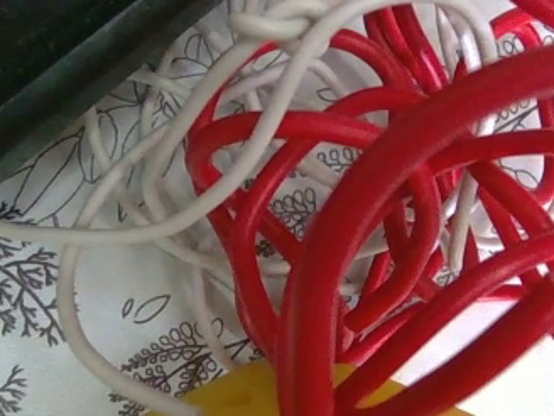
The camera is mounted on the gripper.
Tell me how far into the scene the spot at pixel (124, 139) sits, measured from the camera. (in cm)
10.3
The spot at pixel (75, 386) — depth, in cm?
9.8
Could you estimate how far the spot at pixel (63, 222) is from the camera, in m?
0.101
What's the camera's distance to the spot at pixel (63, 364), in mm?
98
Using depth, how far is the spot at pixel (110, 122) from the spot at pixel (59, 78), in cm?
3.2
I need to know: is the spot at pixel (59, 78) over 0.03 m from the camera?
Yes
